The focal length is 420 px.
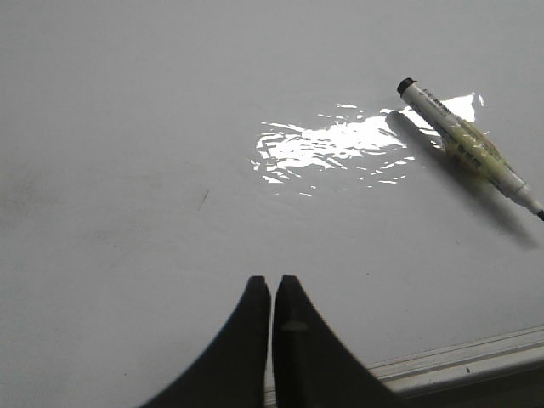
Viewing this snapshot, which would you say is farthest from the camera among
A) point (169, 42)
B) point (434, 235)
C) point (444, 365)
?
point (169, 42)

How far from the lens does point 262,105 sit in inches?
12.43

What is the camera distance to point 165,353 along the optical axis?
0.803 feet

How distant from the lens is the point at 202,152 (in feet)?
0.98

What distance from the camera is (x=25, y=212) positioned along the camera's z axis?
11.20 inches

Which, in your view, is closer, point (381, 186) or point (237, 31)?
point (381, 186)

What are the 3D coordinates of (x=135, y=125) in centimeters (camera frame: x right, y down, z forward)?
(-10.1, -4.6, 31.0)

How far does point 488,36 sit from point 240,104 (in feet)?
0.66

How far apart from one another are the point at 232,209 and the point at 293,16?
0.580 feet

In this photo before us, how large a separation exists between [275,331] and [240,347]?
0.02 metres

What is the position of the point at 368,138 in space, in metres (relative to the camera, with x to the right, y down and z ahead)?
(0.069, -0.035, 0.301)

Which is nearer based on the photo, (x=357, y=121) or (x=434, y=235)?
(x=434, y=235)

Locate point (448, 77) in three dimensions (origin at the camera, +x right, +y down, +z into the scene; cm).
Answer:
(13.2, -8.2, 31.8)

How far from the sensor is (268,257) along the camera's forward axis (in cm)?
26.6

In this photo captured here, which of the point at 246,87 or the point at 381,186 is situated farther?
the point at 246,87

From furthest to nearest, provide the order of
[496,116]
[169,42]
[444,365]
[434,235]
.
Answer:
[169,42], [496,116], [434,235], [444,365]

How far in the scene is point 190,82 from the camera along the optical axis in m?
0.33

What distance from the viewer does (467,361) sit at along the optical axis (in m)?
0.23

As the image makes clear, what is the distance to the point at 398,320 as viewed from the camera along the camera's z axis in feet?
0.80

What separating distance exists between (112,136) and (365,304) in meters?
0.21

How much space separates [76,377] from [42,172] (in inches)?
5.50

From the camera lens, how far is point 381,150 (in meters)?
0.30

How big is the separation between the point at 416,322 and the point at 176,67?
0.822ft
